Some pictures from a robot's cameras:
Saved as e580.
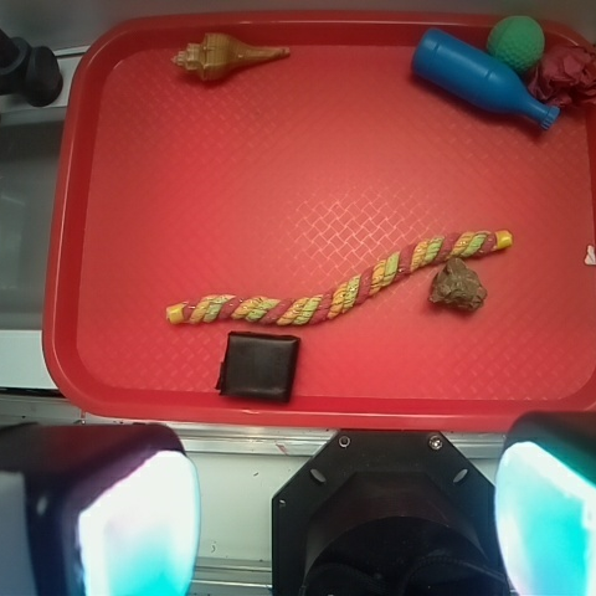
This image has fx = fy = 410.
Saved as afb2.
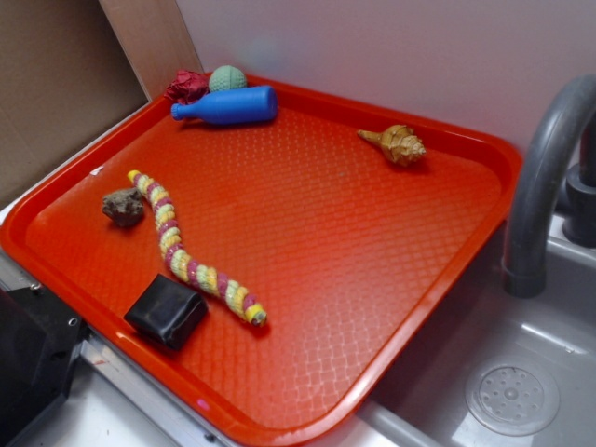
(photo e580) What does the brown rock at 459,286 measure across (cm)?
3.6 cm
